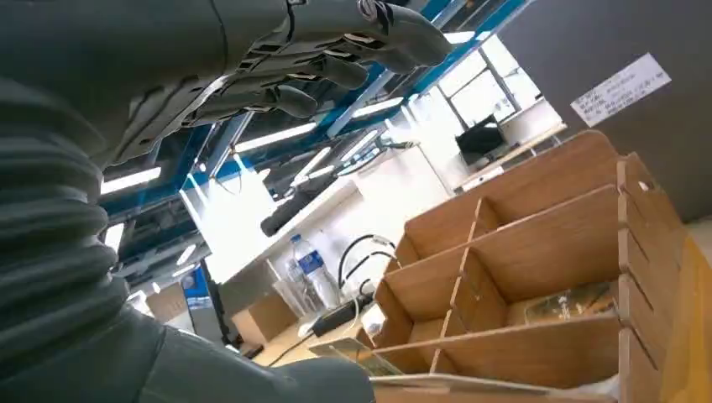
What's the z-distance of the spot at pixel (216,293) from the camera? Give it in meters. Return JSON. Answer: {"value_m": 1.266}
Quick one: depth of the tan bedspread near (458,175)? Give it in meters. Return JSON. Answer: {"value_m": null}
